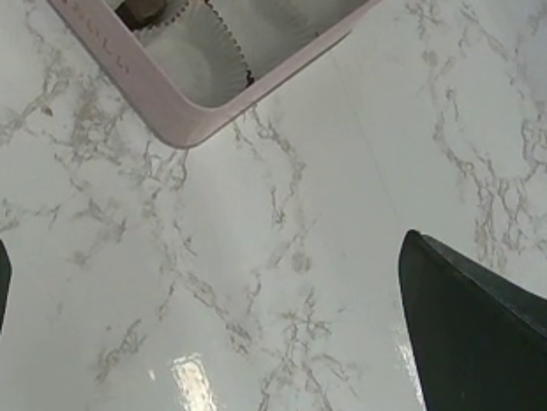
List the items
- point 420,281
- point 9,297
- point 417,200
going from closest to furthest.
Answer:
1. point 420,281
2. point 9,297
3. point 417,200

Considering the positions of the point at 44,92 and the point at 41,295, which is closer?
the point at 41,295

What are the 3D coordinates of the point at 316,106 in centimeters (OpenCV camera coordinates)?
(2.8, -6.6, 46.4)

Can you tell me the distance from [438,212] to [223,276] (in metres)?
0.162

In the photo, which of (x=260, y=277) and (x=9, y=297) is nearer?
(x=9, y=297)

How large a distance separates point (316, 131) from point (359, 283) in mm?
102

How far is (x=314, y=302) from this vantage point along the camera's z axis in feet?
1.394

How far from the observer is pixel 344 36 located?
48.9 centimetres

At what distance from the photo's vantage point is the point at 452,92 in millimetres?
513

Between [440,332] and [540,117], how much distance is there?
45.5 centimetres

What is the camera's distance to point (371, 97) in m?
0.483

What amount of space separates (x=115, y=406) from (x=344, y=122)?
23.3 centimetres

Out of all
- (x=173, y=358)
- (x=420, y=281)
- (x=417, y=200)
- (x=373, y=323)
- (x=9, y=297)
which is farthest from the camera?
(x=417, y=200)

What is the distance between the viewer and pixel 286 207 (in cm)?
43.5

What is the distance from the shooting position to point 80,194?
38.5cm

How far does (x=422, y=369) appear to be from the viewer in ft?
0.458

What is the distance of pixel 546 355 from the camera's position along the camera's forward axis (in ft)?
0.296

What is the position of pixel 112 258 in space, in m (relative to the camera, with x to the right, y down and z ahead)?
(-0.091, 0.029, 0.383)

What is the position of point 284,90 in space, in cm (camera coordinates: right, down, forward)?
(0.7, -7.6, 45.8)

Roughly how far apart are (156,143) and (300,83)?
112 millimetres

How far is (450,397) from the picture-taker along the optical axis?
0.407 ft

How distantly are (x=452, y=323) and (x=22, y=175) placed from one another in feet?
1.006

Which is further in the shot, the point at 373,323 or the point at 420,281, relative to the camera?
the point at 373,323
